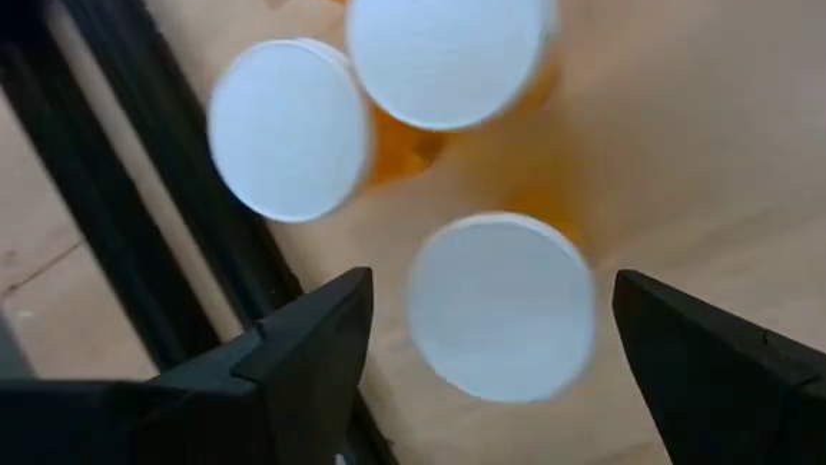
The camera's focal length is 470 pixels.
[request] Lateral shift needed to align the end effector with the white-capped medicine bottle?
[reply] left: 1 mm
